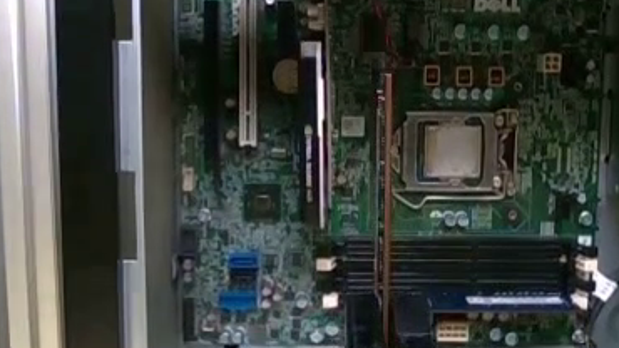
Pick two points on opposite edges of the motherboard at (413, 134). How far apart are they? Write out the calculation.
Physical size ≈ 24.3 cm
Edge pixels: (179, 137), (599, 133)
Apparent size = √((599 − 179)² + (137 − 133)²) = 420 px
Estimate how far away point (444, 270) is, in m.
0.38
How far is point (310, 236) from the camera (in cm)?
38.8
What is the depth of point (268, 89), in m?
0.38
